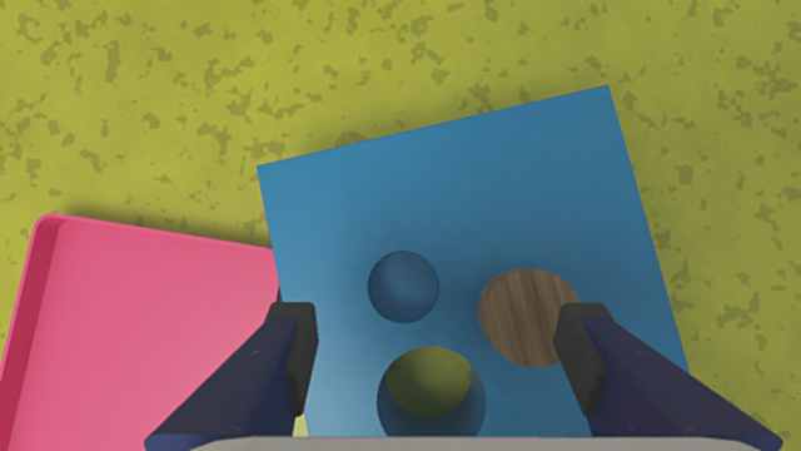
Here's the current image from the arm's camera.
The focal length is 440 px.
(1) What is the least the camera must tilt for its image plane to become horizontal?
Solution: 6 degrees.
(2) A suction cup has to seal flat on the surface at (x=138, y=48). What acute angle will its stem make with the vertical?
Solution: 0 degrees.
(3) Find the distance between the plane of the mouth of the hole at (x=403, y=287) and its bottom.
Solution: 1.1 cm.
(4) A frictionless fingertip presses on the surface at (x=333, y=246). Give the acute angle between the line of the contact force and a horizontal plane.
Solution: 90 degrees.
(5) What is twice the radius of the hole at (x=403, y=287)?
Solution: 2.5 cm.
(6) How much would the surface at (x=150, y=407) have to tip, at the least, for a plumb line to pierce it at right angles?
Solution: 0 degrees.
